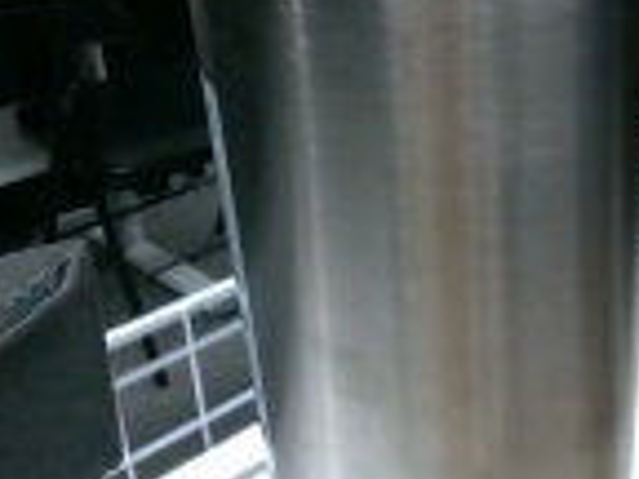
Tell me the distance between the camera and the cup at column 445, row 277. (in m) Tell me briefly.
0.157 metres from the camera.
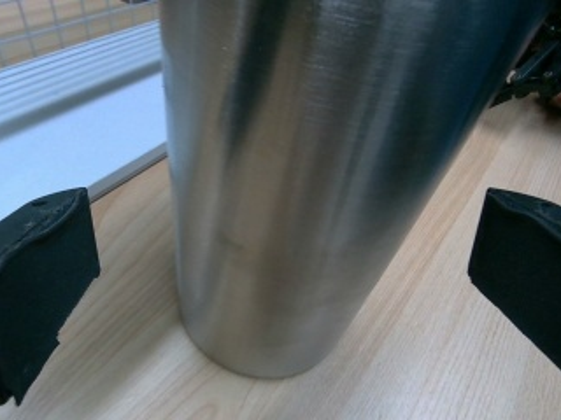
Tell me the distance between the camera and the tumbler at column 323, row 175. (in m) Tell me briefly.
0.092 metres from the camera.
